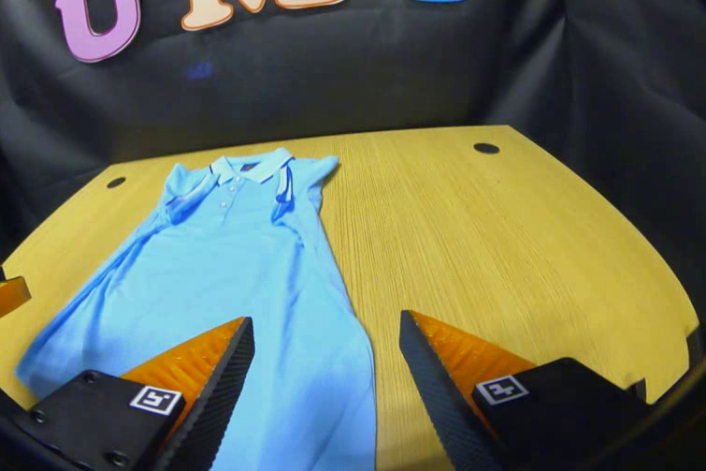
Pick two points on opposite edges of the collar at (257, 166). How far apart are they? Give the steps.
True span ~ 14.2 cm
Endpoints: (215, 173), (286, 162)
Span in the image = sqrt((286 - 215)**2 + (173 - 162)**2) = 72 px
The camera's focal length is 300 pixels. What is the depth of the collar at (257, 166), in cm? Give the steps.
Depth = focal length * true span / span in the image = 300 * 14.2 / 72 = 59.2 cm
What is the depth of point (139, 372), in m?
0.075
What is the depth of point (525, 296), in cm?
23.7
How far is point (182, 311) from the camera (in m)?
0.279
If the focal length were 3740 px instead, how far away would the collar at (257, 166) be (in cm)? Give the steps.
Depth = focal length * true span / span in the image = 3740 * 14.2 / 72 = 737.6 cm
